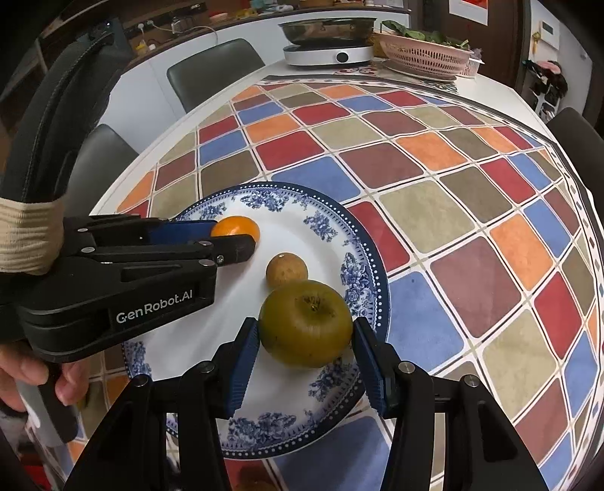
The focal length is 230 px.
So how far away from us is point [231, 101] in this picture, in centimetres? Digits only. 39
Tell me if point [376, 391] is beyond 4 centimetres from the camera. yes
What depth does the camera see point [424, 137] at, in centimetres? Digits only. 23
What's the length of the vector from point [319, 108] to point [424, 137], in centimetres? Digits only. 16
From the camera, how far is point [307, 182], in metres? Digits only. 0.21
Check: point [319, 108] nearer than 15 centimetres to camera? no
